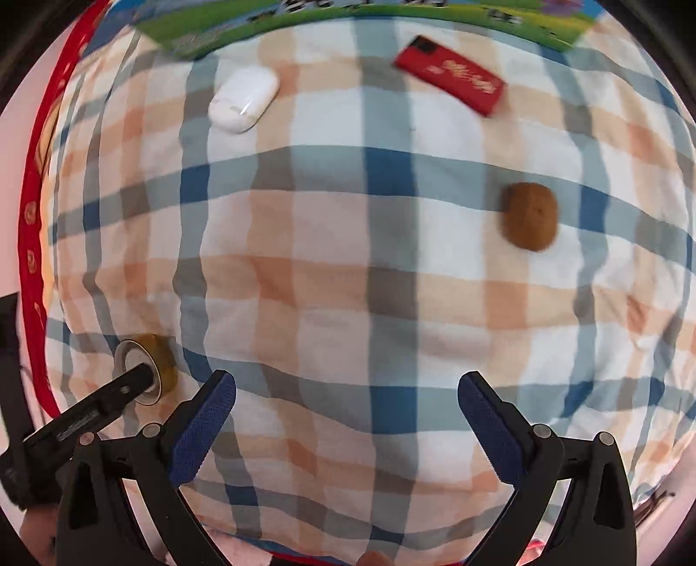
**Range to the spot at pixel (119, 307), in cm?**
19.9 centimetres

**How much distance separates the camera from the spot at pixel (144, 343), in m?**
0.189 metres

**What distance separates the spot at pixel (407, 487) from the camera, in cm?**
17.3 centimetres

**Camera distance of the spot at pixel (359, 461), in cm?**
17.6 centimetres

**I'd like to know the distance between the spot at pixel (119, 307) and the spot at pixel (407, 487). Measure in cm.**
31.4 centimetres

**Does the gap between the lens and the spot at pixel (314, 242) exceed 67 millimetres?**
yep

